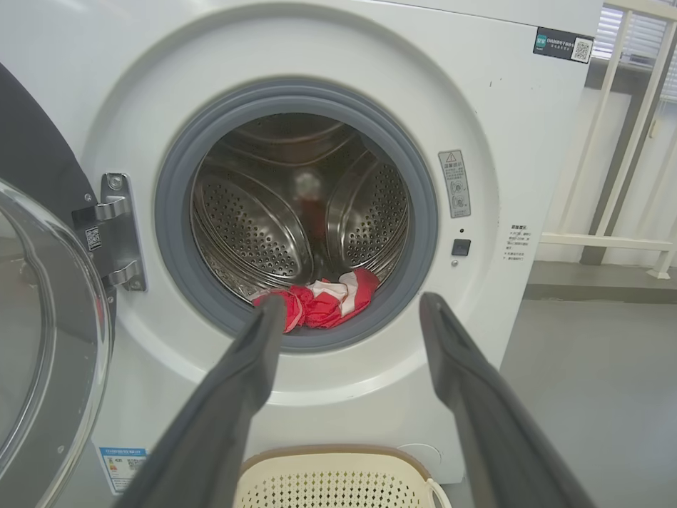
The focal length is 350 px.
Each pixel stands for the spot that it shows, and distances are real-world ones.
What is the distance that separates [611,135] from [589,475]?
1194 mm

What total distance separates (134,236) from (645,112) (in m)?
1.561

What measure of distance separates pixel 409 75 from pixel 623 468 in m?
0.825

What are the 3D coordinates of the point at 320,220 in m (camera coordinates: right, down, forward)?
(-0.037, -0.070, 0.735)

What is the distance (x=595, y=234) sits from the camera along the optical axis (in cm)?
138.7

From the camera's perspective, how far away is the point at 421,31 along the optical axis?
12.43 inches

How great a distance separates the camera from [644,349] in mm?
982

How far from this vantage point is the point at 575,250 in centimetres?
148.9

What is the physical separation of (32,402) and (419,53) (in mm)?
457

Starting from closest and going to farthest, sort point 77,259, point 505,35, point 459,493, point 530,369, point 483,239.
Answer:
point 77,259 < point 505,35 < point 483,239 < point 459,493 < point 530,369

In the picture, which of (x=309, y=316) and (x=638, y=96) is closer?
(x=309, y=316)

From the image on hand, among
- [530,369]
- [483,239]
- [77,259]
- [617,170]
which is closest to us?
[77,259]

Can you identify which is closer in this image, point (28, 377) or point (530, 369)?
point (28, 377)

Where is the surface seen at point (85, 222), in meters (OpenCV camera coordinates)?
(-0.239, -0.030, 0.327)

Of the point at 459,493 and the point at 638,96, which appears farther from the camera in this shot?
the point at 638,96

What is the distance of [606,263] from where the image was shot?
4.953 ft

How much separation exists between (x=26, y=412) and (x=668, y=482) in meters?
0.983

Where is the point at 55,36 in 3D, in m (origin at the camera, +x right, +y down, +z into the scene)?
(-0.254, -0.195, 0.297)

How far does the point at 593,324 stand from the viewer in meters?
1.110

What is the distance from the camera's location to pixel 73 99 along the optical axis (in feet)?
1.047

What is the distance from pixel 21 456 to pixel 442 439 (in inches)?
19.74

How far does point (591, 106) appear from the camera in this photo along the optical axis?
3.809 feet

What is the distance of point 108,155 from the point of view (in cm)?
35.4
